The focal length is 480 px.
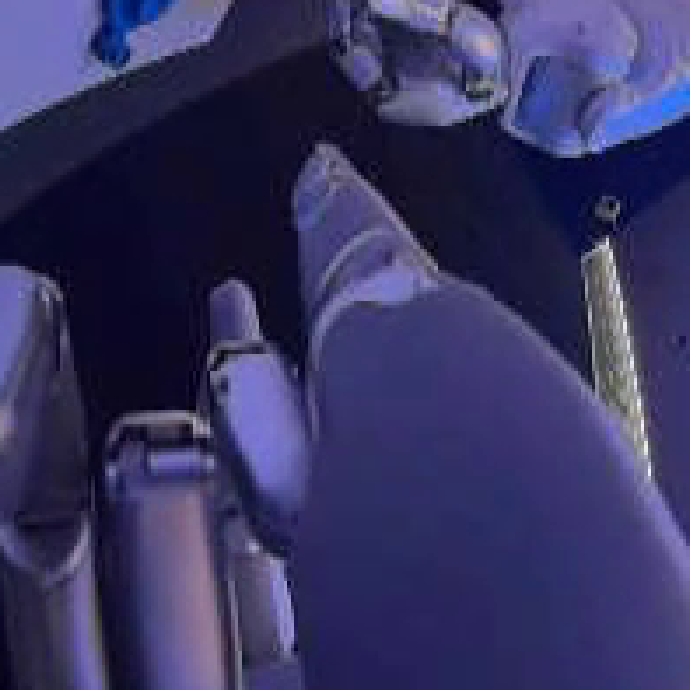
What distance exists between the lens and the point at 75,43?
0.235 metres

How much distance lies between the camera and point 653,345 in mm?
1832

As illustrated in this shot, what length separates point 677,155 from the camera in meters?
2.125

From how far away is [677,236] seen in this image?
201.0 cm

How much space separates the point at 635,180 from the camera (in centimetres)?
226.2

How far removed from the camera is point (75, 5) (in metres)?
0.208

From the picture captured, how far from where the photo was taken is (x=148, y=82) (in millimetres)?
386

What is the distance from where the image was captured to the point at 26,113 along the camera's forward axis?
0.780 ft
